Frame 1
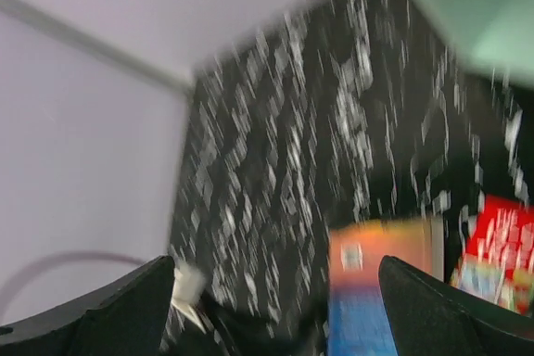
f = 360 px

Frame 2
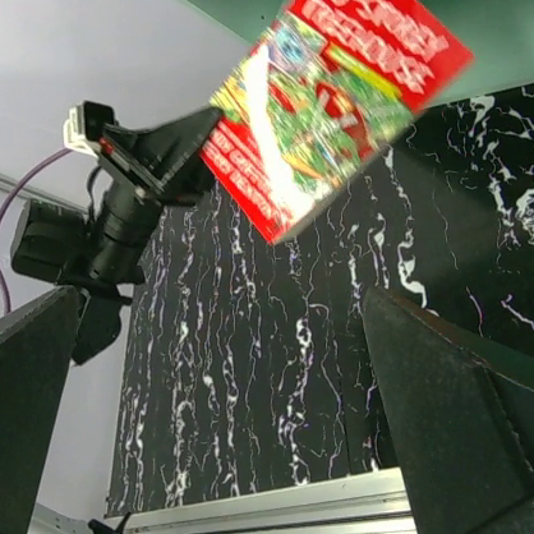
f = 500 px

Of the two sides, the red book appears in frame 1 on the right.
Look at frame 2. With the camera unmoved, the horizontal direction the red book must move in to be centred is left.
